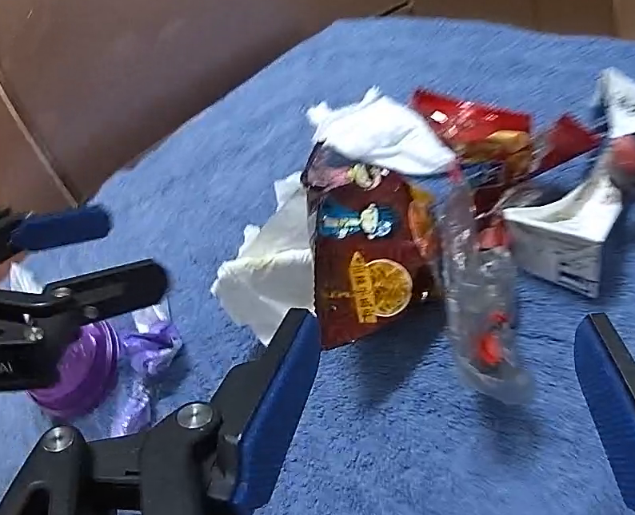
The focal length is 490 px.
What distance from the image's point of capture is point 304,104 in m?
0.456

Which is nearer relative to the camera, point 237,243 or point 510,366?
point 510,366

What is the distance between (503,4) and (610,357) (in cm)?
89.0

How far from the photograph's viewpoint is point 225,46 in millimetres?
610

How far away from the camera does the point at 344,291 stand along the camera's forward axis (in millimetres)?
208

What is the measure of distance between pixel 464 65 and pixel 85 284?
1.165ft

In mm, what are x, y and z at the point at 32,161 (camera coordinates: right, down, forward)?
(-378, -104, 555)

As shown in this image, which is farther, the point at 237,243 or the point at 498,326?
the point at 237,243

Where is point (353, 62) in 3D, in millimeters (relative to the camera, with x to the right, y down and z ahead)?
(31, -200, 482)

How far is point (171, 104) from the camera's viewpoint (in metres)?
0.615

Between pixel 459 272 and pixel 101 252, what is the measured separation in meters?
0.342

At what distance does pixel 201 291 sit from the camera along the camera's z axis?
32.7 centimetres

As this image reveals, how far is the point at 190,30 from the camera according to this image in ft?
1.888

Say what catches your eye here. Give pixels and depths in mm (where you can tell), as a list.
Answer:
- red bag [365,262]: 213 mm
- white carton [562,238]: 194 mm
- clear plastic wrapper [483,295]

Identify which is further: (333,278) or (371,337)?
(371,337)

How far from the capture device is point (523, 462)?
6.79 inches

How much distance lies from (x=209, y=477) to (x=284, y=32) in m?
0.657

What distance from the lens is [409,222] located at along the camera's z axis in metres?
0.225
